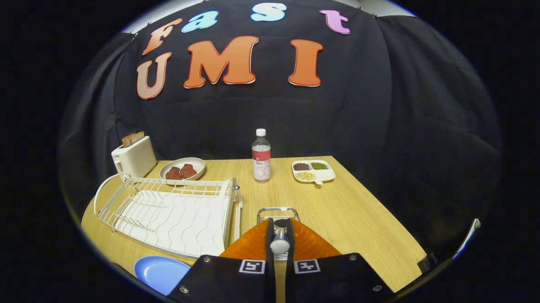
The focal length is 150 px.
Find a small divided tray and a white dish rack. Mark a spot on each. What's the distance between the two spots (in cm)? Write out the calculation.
Small divided tray: at (321, 175), depth ≈ 49.9 cm
White dish rack: at (172, 213), depth ≈ 29.8 cm
Offset in the image plane ≈ 43.1 cm
Depth offset = 49.9 - 29.8 = 20.1 cm
Total distance = √(offset in the image plane² + depth offset²) = √(43.1² + 20.1²) = 47.6 cm
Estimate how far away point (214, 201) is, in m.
0.362
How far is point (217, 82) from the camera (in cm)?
55.7
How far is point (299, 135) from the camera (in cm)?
72.5
